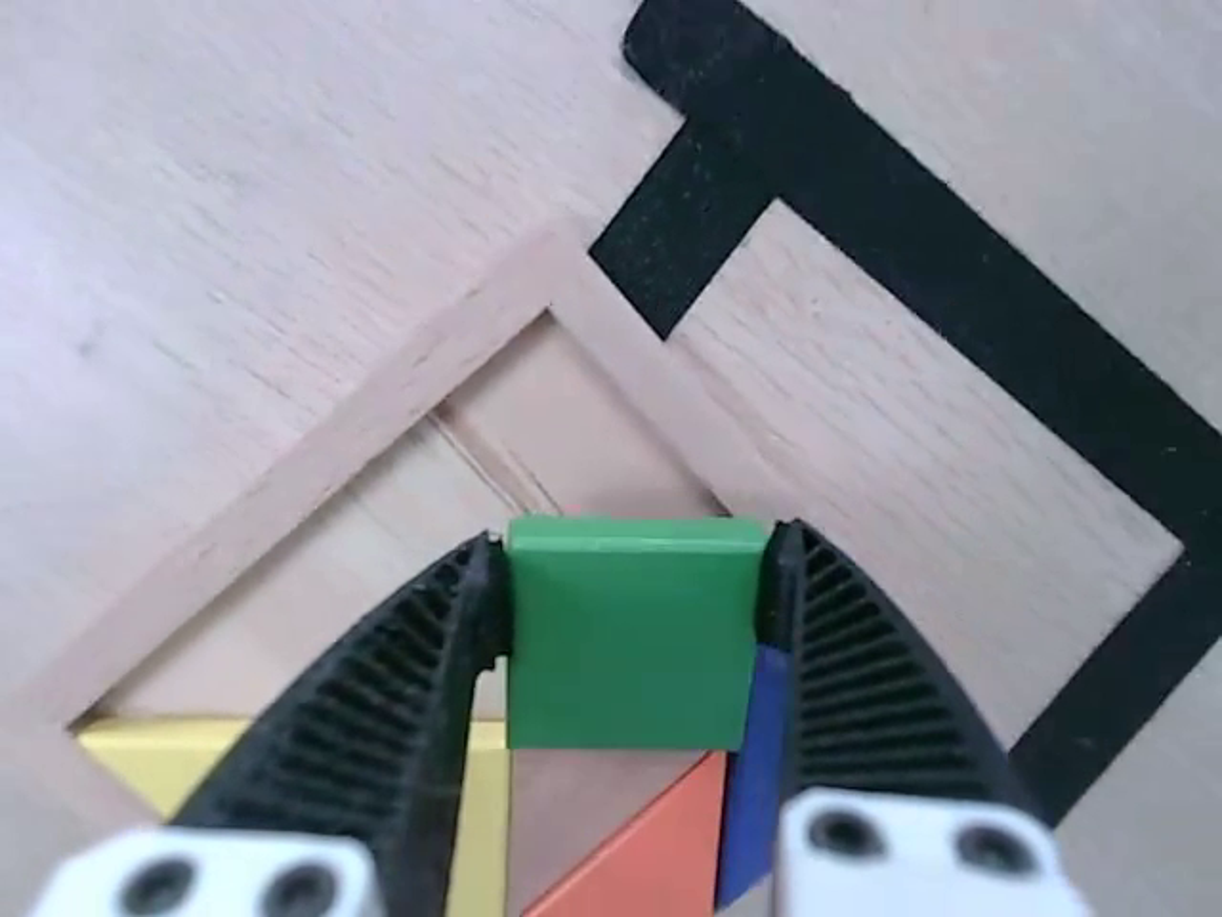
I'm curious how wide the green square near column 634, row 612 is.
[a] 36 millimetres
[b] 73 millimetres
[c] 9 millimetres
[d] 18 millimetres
a
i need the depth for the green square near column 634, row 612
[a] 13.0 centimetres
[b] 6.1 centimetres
a
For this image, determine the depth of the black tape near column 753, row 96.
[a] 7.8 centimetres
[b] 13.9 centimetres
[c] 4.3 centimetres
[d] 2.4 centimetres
b
